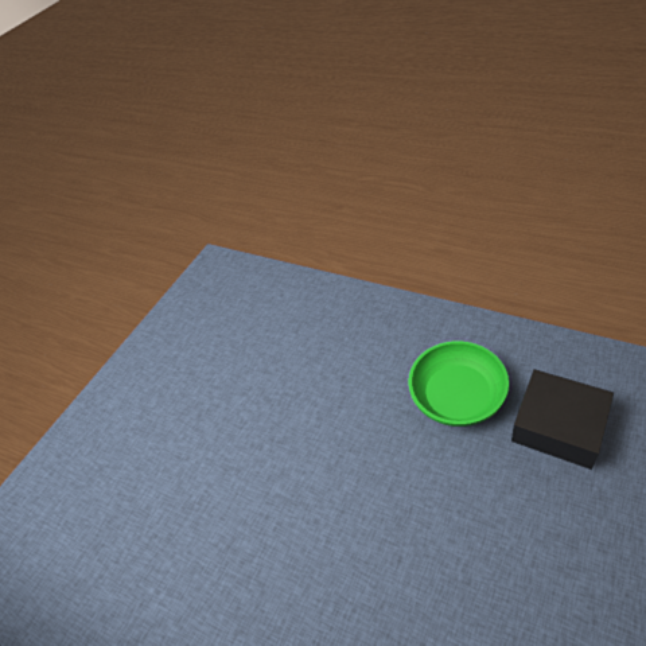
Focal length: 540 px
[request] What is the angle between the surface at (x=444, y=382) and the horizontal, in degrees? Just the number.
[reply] 0
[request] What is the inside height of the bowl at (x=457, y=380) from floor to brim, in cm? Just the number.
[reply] 3
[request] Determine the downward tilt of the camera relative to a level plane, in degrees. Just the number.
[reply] 49
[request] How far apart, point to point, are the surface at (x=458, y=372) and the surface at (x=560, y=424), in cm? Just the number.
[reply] 16
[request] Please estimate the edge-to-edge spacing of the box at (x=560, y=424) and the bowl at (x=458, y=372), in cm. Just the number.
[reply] 2
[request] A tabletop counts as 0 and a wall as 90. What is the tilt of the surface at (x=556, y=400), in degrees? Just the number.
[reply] 0
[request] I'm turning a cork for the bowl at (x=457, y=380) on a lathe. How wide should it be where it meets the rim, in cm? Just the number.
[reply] 12
